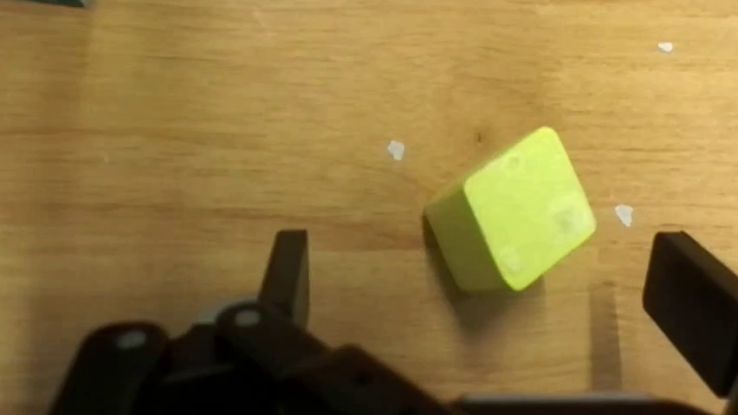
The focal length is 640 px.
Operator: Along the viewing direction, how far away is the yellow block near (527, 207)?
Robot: 146mm
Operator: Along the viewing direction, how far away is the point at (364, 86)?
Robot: 174mm
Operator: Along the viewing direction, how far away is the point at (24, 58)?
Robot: 161mm
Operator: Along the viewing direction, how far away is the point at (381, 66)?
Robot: 176mm
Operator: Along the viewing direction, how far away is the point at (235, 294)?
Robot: 158mm
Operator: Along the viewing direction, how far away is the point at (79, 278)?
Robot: 153mm
